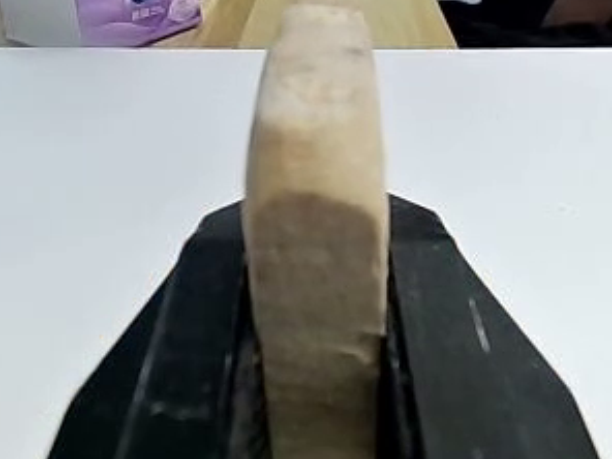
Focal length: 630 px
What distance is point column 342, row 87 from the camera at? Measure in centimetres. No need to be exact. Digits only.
6
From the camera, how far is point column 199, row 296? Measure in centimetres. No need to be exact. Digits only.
7
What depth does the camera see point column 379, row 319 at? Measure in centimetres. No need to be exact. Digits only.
6
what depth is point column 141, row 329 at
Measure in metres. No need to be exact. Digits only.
0.06
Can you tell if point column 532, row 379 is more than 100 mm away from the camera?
no
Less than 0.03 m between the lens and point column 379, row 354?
no
